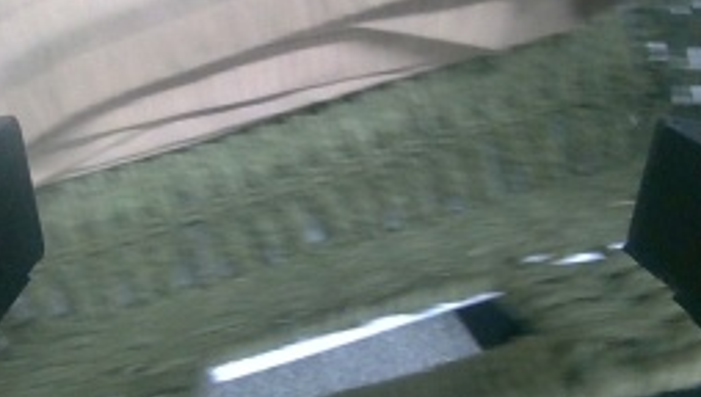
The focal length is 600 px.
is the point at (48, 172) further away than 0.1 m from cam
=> Yes.
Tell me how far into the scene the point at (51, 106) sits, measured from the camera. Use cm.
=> 21.2 cm.
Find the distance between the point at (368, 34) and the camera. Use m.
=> 0.219 m.
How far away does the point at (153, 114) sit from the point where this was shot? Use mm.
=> 218 mm.
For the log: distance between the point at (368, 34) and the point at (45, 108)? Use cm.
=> 12.2 cm.
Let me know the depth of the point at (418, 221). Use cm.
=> 24.0 cm.
